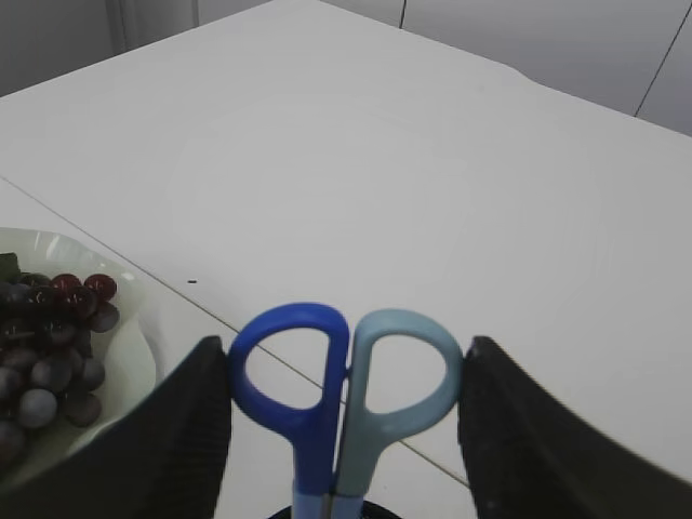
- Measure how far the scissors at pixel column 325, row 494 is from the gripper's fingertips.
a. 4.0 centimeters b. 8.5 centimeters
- a.
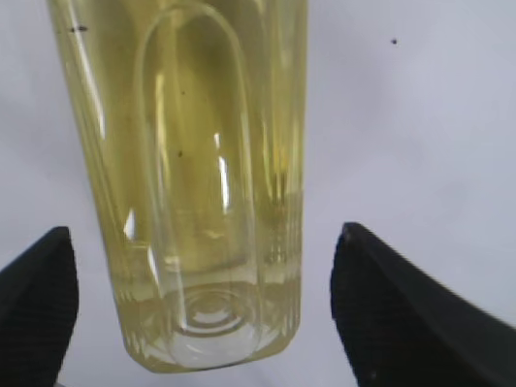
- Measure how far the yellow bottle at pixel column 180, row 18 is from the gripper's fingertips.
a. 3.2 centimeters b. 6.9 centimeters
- b.
